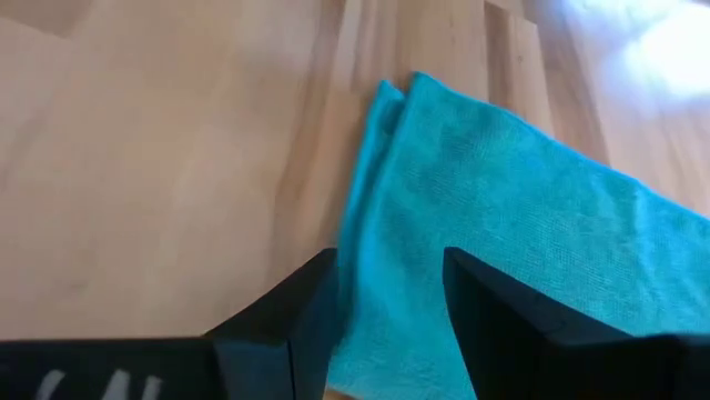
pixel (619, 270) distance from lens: 17.9 cm
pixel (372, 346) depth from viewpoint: 12.2 cm
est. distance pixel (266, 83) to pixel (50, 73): 7.3 cm
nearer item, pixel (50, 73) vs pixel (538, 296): pixel (538, 296)
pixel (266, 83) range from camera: 15.1 cm
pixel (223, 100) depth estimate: 14.1 cm
